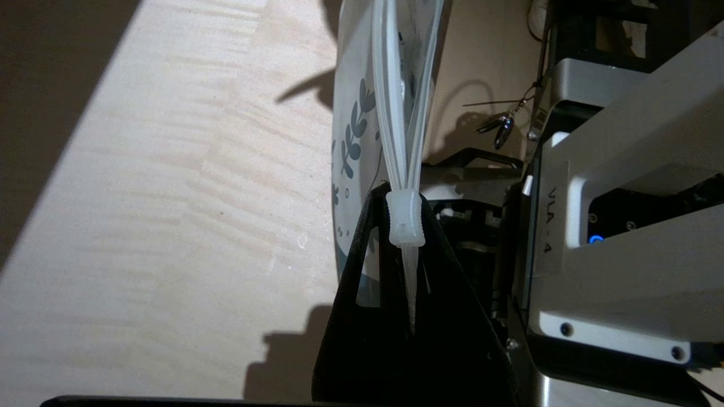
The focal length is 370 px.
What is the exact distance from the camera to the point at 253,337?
0.640ft

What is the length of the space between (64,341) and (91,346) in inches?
0.52

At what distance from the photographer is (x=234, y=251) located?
0.21 meters

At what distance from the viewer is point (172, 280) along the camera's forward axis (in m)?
0.20

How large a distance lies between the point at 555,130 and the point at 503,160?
0.46 m

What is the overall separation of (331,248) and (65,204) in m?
0.15

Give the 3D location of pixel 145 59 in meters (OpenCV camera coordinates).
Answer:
(-0.137, -0.095, 0.232)

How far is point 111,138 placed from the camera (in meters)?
0.22

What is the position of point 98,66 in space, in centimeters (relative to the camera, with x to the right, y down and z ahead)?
(-16.3, -8.8, 22.7)

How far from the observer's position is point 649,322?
257mm

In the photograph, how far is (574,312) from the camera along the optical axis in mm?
281

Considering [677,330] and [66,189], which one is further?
[677,330]

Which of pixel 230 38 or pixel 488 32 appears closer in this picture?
pixel 230 38

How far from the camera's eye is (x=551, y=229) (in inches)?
12.75

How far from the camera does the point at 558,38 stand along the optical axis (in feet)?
1.27

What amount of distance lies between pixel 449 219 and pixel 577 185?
44.2cm

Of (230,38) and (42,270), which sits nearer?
(42,270)
